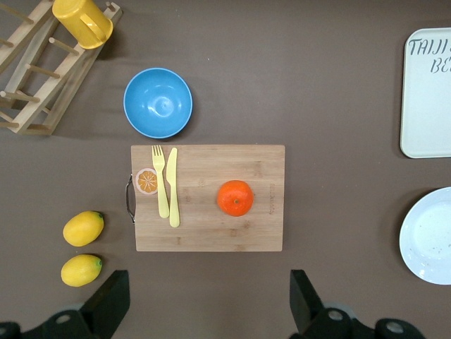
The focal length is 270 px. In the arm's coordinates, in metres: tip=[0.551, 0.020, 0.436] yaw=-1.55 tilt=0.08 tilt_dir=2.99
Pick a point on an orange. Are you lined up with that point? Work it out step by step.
Orange: at (235, 194)
Spot straight below the gripper: (225, 168)
Error right in the picture ≈ 0.019 m
Error up in the picture ≈ -0.042 m
Picture right, in the arm's axes = (cos(yaw), sin(yaw)) = (cos(-1.55), sin(-1.55)) = (0.021, -1.000)
Picture up, in the arm's axes = (-sin(yaw), cos(yaw)) = (1.000, 0.021)
Move = error right × picture right + error up × picture up = 0.019 × (0.021, -1.000) + (-0.042) × (1.000, 0.021) = (-0.042, -0.020) m
Goal = tip + move = (0.551, 0.020) + (-0.042, -0.020) = (0.509, 0.000) m
Distance to move = √((-0.042)² + (-0.020)²) = 0.047 m
Lined up (within 0.02 m)? 0.047 ≥ 0.02, so no
